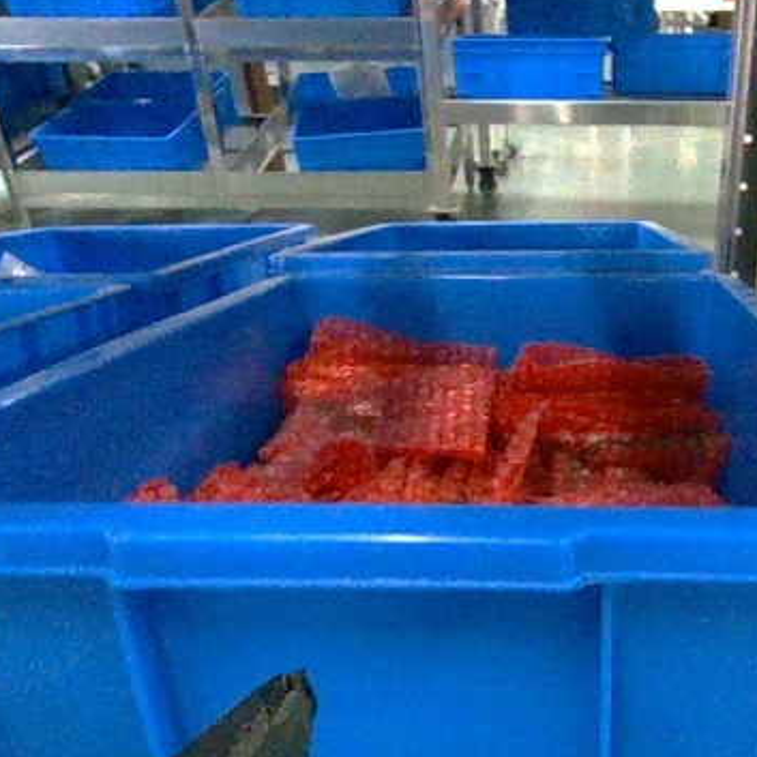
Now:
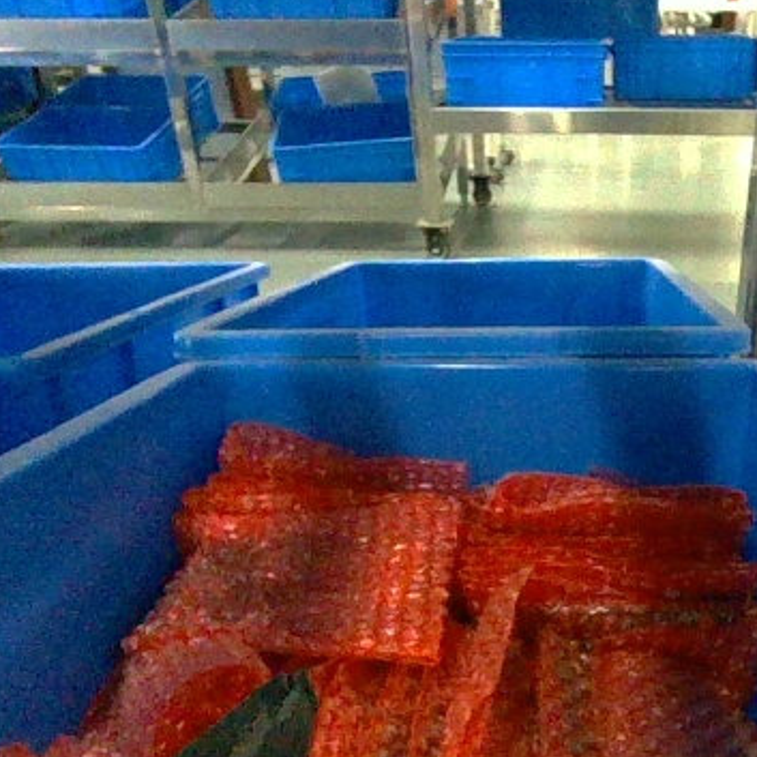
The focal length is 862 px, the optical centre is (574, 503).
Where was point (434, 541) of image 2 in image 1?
[476, 389]
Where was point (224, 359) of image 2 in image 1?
[310, 273]
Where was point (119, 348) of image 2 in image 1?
[210, 278]
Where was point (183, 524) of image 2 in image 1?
[286, 385]
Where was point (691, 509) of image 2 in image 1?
[664, 370]
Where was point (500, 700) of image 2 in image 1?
[528, 474]
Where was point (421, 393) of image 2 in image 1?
[460, 298]
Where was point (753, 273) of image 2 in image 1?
[726, 226]
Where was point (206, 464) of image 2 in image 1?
[300, 347]
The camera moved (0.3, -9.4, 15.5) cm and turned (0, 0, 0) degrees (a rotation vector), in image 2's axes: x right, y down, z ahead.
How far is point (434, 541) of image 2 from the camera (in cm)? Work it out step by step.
Same point in image 1: (476, 389)
Lens distortion: small
Corrected for the turn = (476, 389) rotated by (0, 0, 0) degrees = (476, 389)
Parallax in y = 389 − 541 = -152 px
Pixels from centre = 389 − 503 = -114 px
Depth = (focal length × move down − pixels from centre × move ahead) ÷ parallax = (862 × (-9.4) − (-114) × 15.5) ÷ (-152) = (-8102.8 − (-1767)) ÷ (-152) = -6335.8 ÷ (-152) = 41.7 cm
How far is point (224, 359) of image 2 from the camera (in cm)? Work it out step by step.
Same point in image 1: (310, 273)
Lens distortion: small
Corrected for the turn = (310, 273) rotated by (0, 0, 0) degrees = (310, 273)
Parallax in x = 310 − 224 = 86 px
Pixels from centre = 310 − 574 = -264 px
Depth = (focal length × move right − pixels from centre × move ahead) ÷ parallax = (862 × 0.3 − (-264) × 15.5) ÷ 86 = (258.6 − (-4092)) ÷ 86 = 4350.6 ÷ 86 = 50.6 cm
